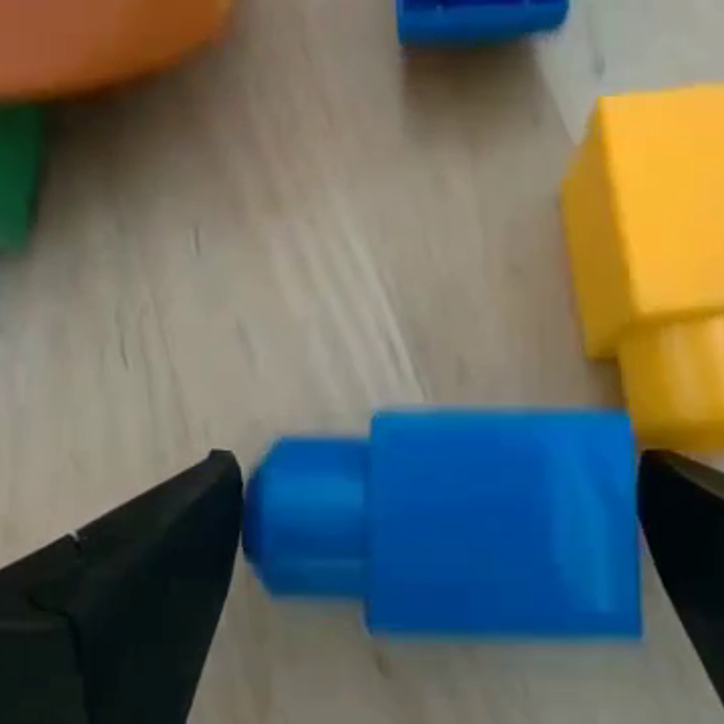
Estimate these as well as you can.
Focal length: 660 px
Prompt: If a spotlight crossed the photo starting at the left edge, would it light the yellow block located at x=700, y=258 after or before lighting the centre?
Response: after

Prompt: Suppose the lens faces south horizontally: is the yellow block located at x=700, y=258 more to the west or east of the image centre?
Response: west

